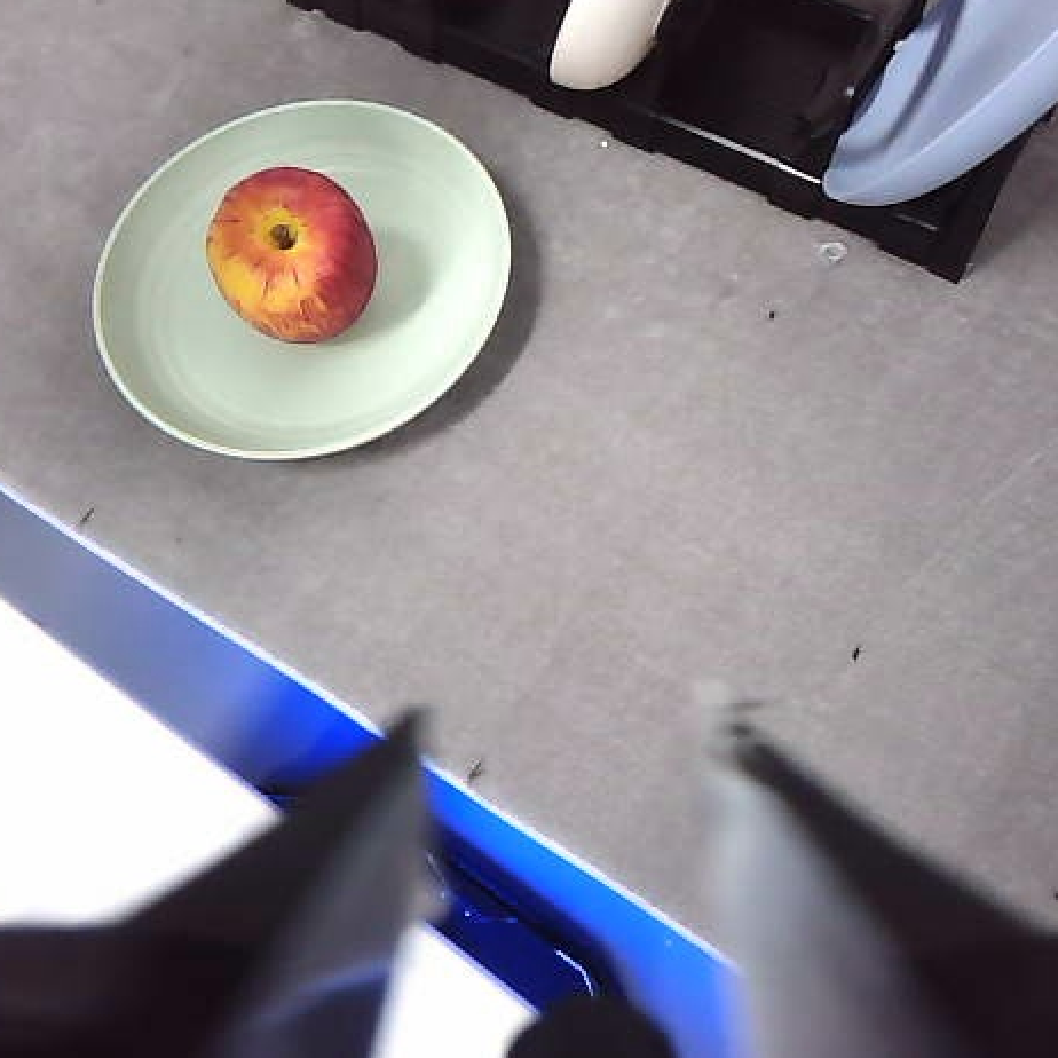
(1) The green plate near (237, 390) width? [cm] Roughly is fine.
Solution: about 19 centimetres
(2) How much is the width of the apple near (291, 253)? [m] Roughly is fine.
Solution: about 0.07 metres
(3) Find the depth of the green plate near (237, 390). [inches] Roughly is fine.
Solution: about 19 inches
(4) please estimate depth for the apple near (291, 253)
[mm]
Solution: about 440 millimetres
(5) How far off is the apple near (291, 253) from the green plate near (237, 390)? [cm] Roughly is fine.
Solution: about 8 centimetres
